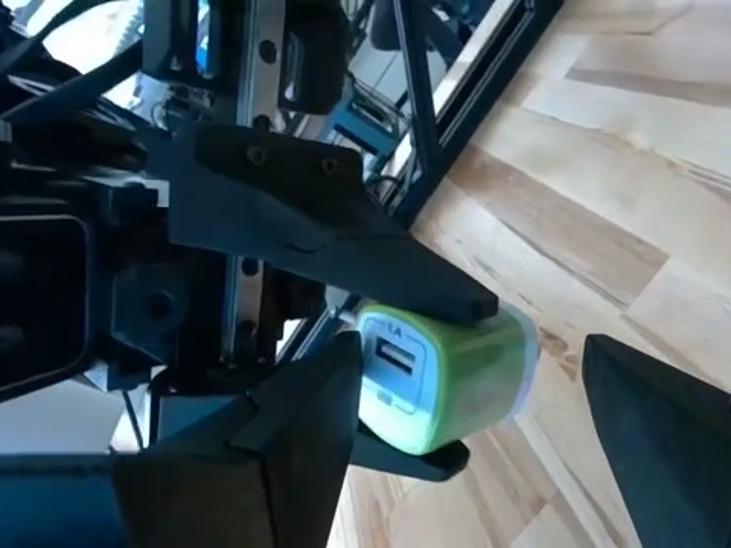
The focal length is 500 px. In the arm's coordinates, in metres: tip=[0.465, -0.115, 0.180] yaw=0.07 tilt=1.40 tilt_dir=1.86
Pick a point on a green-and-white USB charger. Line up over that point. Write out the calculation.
Green-and-white USB charger: pixel (448, 379)
Spot straight below the gripper: (478, 363)
Offset right in the image ≈ 0.002 m
Offset up in the image ≈ -0.012 m
Image right, in the arm's axes = (cos(yaw), sin(yaw)) = (cos(0.07), sin(0.07)) = (0.998, 0.070)
Image up, in the arm's axes = (-sin(yaw), cos(yaw)) = (-0.070, 0.998)
Move = offset right · image right + offset up · image up = 0.002 · (0.998, 0.070) + (-0.012) · (-0.070, 0.998) = (0.003, -0.012) m
Target = tip + move = (0.465, -0.115) + (0.003, -0.012) = (0.468, -0.127) m
Distance to move = √(0.003² + (-0.012)²) = 0.012 m
Already lined up (within 0.02 m)? 0.012 < 0.02, so yes
